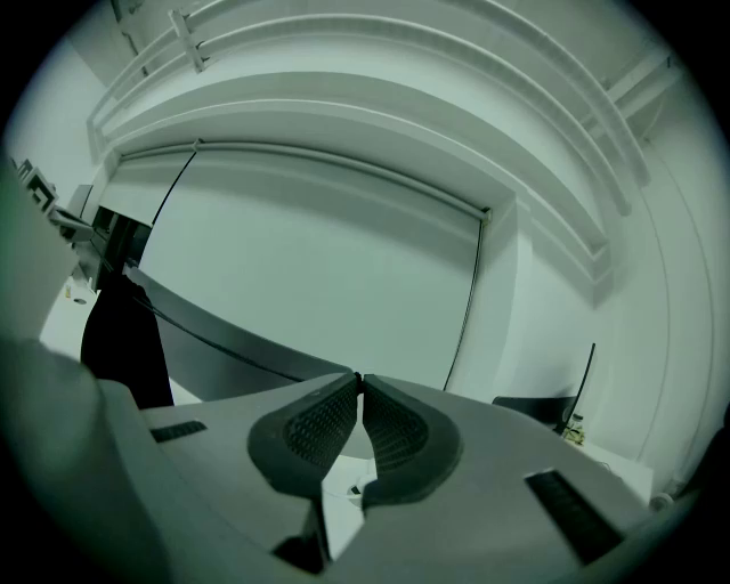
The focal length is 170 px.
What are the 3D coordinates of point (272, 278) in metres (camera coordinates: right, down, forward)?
(-0.349, -0.046, 0.605)

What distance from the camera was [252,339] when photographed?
333mm

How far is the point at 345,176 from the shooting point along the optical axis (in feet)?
2.240

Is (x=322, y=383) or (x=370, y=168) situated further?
(x=370, y=168)

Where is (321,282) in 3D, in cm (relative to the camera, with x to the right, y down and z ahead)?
(-16.1, -3.2, 62.2)

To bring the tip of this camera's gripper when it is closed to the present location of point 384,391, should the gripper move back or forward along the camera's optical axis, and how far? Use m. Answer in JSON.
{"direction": "back", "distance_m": 0.021}

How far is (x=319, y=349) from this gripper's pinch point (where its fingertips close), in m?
0.538

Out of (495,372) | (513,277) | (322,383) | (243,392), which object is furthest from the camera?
(513,277)

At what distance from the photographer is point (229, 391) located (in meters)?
0.310

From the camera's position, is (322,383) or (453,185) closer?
(322,383)

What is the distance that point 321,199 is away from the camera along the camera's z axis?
659 millimetres

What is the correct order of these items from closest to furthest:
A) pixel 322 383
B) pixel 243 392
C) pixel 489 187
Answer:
pixel 322 383
pixel 243 392
pixel 489 187

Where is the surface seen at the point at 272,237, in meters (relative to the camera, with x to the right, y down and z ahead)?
(-0.367, -0.211, 0.621)

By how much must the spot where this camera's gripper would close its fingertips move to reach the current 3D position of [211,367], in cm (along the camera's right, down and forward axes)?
(-35.8, 13.1, 20.5)

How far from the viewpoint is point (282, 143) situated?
2.137ft

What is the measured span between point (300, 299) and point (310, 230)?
269 mm

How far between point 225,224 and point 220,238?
7.0 cm

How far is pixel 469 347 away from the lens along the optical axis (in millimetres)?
606

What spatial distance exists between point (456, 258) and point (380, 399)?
0.746m

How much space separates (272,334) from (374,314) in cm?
38.8

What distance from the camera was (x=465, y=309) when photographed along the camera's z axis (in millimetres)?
670

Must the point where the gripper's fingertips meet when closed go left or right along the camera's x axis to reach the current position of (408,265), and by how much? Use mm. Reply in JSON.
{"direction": "right", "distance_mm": 180}

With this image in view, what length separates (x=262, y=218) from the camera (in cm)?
62.6

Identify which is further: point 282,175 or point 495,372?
point 282,175

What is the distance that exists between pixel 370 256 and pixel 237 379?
1.857 ft

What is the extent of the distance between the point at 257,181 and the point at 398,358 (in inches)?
38.62

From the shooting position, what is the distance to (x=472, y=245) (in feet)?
2.324
